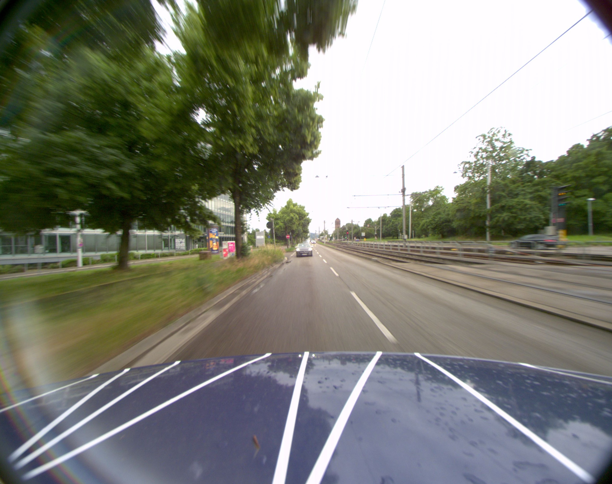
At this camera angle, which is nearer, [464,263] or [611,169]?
[464,263]

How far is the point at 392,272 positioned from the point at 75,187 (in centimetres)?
1281

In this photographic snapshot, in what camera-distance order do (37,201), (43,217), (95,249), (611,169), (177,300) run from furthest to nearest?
(95,249), (611,169), (43,217), (37,201), (177,300)

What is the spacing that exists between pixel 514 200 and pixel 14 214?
41.6 metres

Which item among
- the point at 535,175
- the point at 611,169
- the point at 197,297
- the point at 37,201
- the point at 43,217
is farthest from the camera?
the point at 535,175

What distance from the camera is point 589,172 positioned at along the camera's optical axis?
26.7 metres

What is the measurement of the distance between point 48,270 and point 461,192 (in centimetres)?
6324

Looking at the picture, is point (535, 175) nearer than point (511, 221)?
No

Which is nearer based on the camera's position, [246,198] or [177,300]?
[177,300]

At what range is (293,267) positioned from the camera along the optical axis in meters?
13.7

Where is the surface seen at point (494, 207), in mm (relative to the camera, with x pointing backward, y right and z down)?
(-28384, 24724, -4811)

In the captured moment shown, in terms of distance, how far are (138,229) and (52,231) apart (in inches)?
156

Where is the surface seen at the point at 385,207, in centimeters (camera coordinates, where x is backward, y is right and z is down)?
(-2935, 1071, -503)

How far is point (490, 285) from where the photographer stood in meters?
6.73

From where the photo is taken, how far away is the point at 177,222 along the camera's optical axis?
45.0 feet

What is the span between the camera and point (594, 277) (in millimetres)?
7146

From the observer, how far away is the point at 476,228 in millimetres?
32251

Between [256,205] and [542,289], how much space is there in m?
11.8

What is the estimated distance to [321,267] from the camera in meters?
13.5

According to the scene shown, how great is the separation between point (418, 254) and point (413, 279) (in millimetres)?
12436

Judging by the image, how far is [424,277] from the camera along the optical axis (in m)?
8.64

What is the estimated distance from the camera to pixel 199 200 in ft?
44.3

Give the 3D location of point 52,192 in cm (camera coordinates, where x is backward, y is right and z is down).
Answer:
(-754, -892, -181)
